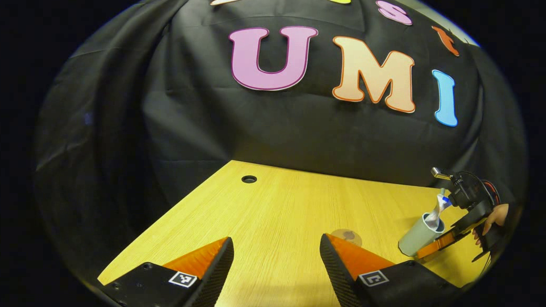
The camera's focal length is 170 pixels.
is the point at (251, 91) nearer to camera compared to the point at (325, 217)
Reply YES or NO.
NO

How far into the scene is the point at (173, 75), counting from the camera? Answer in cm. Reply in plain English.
The picture puts the point at (173, 75) at a depth of 53.6 cm.

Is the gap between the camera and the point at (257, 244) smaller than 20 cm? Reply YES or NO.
NO

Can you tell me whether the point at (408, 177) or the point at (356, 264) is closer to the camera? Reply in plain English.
When the point at (408, 177) and the point at (356, 264) are compared by distance to the camera, the closer is the point at (356, 264).

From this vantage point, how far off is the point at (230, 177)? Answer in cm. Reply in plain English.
The range from the camera to the point at (230, 177) is 58.3 cm.

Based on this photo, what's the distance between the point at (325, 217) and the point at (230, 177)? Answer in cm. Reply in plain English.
The direct distance between the point at (325, 217) and the point at (230, 177) works out to 35.6 cm.

